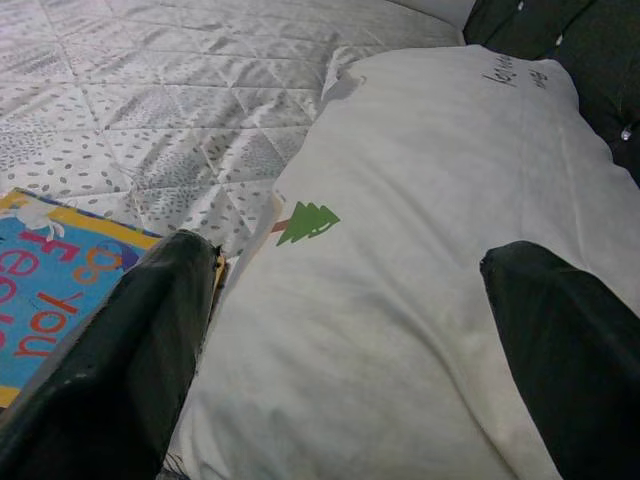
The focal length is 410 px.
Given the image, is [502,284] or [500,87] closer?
[502,284]

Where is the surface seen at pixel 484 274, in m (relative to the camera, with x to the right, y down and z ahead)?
(0.042, 0.009, 0.104)

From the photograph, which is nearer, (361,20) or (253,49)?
(253,49)

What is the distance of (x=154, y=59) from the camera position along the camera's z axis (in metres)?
0.584

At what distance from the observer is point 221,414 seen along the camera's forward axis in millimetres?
230

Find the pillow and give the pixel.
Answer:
(420,281)

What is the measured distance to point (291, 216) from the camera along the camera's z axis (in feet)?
0.954

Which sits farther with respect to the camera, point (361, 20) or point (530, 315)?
point (361, 20)

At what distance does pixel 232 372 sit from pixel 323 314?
0.207ft

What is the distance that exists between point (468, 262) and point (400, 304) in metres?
0.045

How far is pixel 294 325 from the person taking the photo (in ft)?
0.742

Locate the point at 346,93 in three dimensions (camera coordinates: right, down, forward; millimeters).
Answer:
(27, -152, 425)

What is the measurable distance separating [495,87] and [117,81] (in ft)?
1.472

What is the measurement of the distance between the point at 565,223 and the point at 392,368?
0.139m

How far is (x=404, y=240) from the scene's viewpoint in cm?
23.4

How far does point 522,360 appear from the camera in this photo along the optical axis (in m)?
0.085

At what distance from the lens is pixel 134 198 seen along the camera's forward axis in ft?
1.286

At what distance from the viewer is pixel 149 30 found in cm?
64.2
